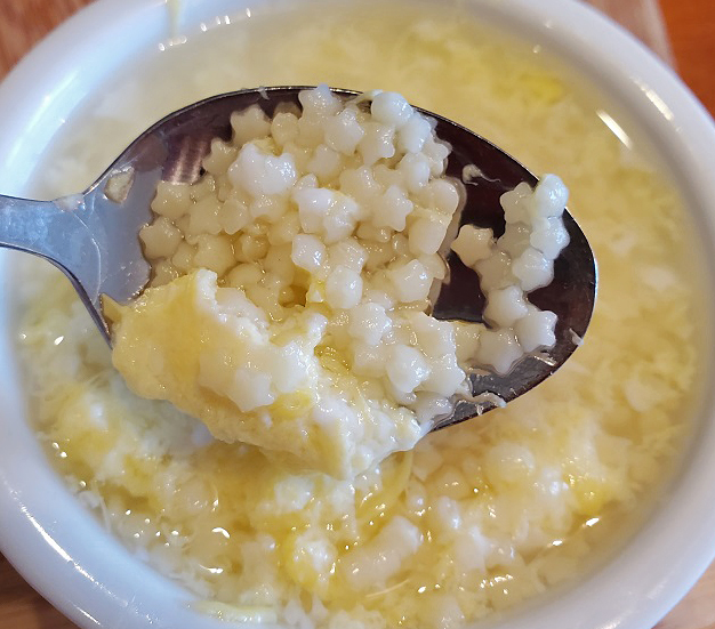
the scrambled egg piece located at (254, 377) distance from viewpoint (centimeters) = 13.0
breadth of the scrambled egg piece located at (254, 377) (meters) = 0.018
